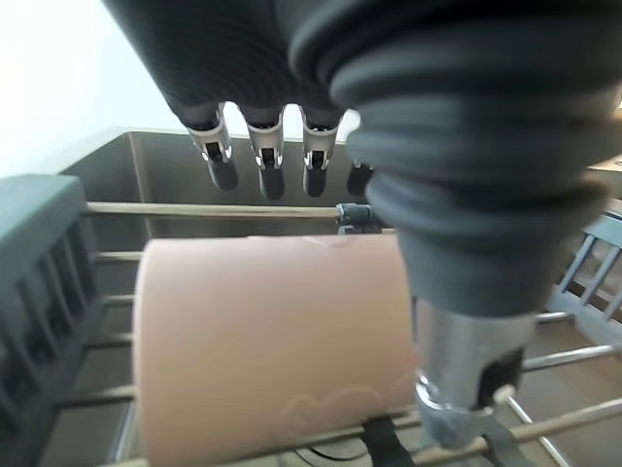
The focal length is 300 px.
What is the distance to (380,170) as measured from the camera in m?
0.06

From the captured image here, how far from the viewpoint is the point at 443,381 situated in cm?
7.6

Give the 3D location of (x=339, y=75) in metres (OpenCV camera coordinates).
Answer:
(0.004, -0.033, 0.057)

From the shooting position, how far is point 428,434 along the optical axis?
0.09m

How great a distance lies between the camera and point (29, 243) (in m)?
0.12

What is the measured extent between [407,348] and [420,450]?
4.6 centimetres

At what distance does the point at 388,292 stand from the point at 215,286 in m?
0.06

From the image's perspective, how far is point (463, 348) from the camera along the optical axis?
6.7cm

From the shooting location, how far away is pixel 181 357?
8.4 cm

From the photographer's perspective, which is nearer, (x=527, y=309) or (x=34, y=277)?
(x=527, y=309)

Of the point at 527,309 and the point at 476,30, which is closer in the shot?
the point at 476,30

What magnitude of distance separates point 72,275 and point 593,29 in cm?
19.6

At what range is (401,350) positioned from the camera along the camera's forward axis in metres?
0.11

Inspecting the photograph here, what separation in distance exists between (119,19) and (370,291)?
0.313 feet

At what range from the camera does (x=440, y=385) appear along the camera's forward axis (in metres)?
0.08

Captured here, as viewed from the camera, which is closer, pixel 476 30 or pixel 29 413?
pixel 476 30

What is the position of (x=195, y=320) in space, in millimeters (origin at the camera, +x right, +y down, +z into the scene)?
(-35, 20, 87)

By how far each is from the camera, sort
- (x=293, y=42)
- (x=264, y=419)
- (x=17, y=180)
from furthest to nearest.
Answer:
1. (x=17, y=180)
2. (x=264, y=419)
3. (x=293, y=42)

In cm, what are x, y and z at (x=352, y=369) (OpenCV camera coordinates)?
(1.2, 3.9, 10.1)

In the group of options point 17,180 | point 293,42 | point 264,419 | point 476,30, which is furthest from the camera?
point 17,180

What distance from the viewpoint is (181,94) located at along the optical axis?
8.3 centimetres

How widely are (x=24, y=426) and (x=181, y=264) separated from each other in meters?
0.09

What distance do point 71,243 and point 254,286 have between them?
116 mm
